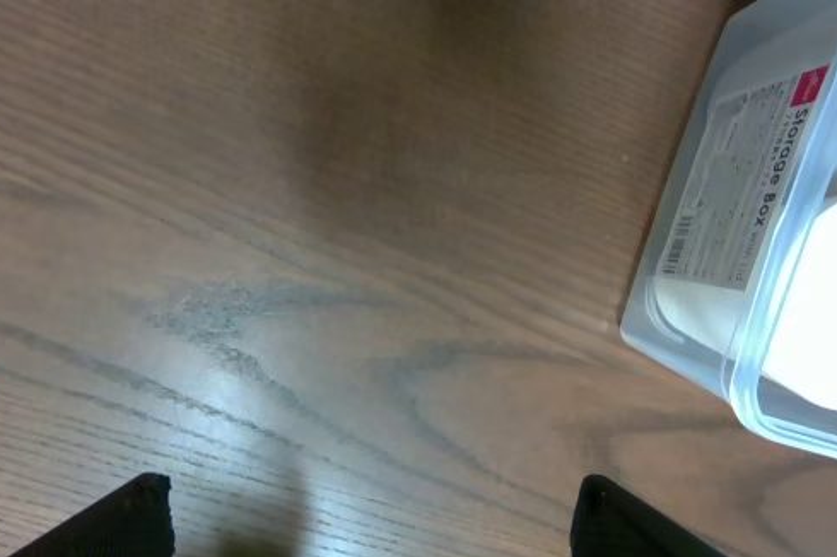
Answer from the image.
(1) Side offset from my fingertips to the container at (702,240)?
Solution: Right: 130 mm
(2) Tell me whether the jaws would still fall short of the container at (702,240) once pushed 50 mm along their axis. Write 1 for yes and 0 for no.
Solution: 1
